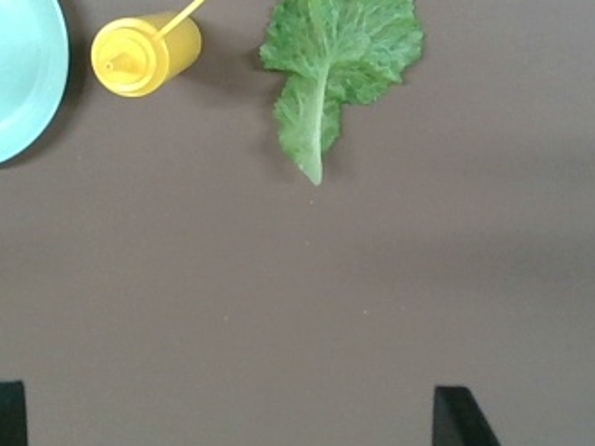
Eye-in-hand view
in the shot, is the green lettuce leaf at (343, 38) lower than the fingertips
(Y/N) N
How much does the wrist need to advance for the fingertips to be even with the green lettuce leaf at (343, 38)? Approximately 38.0 cm
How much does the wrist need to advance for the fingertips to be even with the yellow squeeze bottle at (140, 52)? Approximately 25.2 cm
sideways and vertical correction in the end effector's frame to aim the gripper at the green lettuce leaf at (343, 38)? 6.1 cm right, then 10.1 cm up
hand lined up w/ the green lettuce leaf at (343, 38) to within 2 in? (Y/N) N
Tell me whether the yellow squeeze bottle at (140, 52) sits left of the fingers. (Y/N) Y
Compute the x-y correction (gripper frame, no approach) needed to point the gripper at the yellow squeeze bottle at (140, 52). 6.9 cm left, then 8.8 cm up
